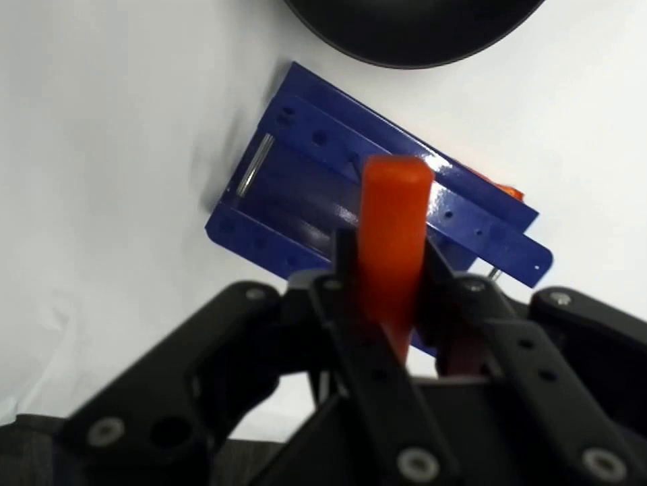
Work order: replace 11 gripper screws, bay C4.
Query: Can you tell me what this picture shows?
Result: A black robotic gripper holds an orange block above a blue metal object on a white surface, with part of a round black item at the top.
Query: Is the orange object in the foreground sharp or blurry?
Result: Somewhat blurry
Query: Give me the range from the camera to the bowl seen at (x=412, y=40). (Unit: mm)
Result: 342
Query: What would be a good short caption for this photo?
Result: Gripper holding an orange block
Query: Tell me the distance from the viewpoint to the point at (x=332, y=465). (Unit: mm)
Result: 75
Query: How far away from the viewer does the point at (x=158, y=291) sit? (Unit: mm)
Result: 410
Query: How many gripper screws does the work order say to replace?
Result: The work order says to replace 11 gripper screws.
